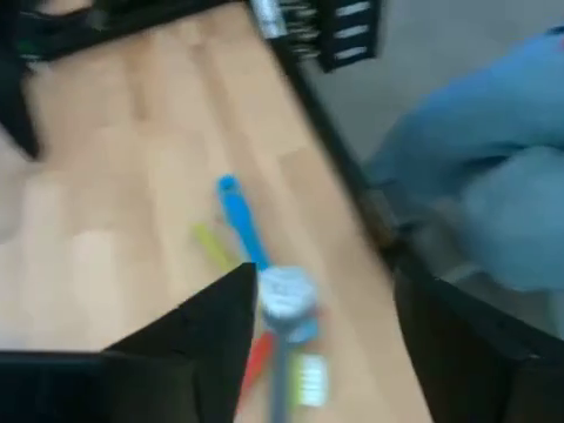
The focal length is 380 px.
Q1. Next: depth of pixel (9, 163) minus depth of the brush heads at (287, 297). Give it in m. Just the number.
A1. 0.210

Q2. Depth reading at pixel (26, 402), in m? Just the number.
A2. 0.036

Q3. Give an estimate of the distance between pixel (310, 297) and the brush heads at (287, 297). Give it in m. Just the number.
A3. 0.016

Q4. Which lies at the greater depth: pixel (310, 297) or pixel (103, 29)?
A4. pixel (103, 29)

Q5. How far away does pixel (174, 192) sit from the point where this was shot, in m? Just the number.
A5. 0.408

Q6. How far from pixel (236, 99) is pixel (9, 163), in m? Just the number.
A6. 0.285

